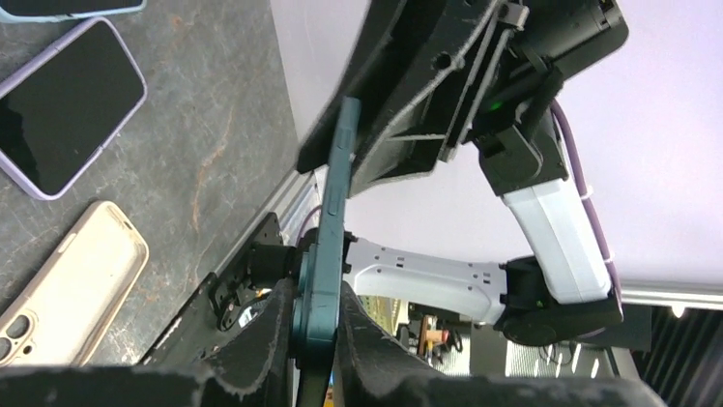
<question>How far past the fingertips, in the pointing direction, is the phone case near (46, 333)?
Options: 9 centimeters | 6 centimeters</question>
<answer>6 centimeters</answer>
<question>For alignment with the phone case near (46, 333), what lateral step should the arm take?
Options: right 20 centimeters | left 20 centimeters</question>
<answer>left 20 centimeters</answer>
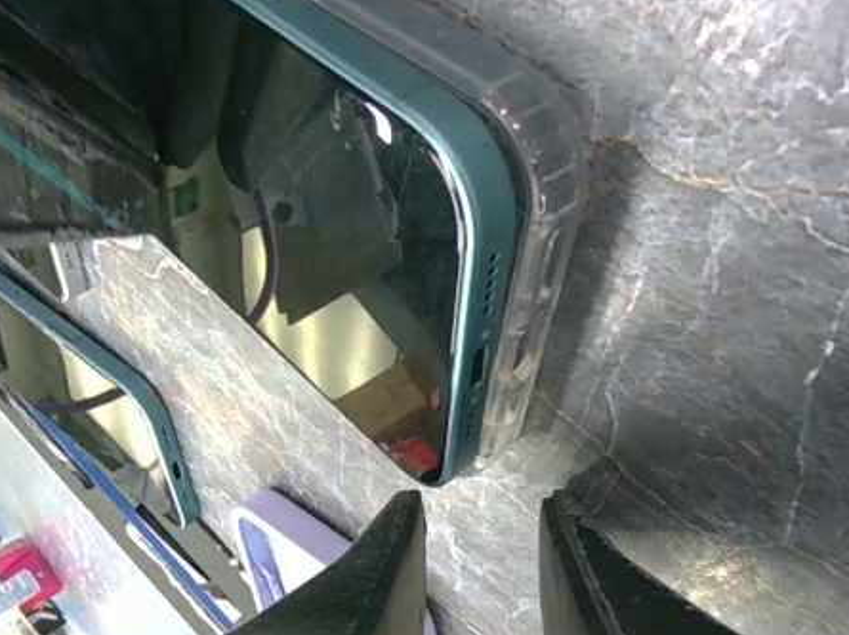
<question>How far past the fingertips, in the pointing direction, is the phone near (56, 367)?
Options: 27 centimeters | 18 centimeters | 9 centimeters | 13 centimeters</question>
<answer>13 centimeters</answer>
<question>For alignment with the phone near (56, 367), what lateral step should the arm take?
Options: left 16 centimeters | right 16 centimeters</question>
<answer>left 16 centimeters</answer>
